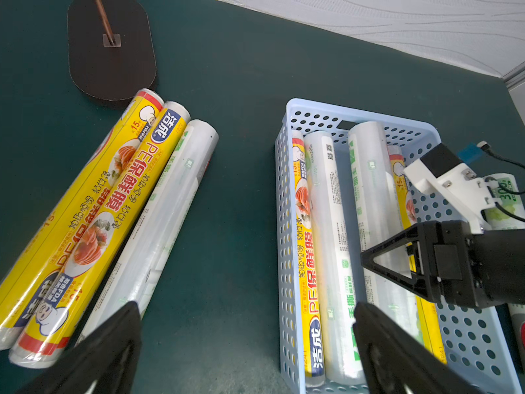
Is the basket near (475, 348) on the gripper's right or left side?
right

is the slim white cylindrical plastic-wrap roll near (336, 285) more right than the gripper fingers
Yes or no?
yes

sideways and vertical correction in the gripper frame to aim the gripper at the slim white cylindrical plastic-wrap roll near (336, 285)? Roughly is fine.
10 cm to the right, 13 cm down

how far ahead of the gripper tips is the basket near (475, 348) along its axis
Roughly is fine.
10 cm

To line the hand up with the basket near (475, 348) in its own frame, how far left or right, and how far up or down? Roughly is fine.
28 cm to the right, 20 cm down

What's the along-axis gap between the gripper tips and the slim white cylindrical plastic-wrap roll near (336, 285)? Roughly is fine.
13 cm

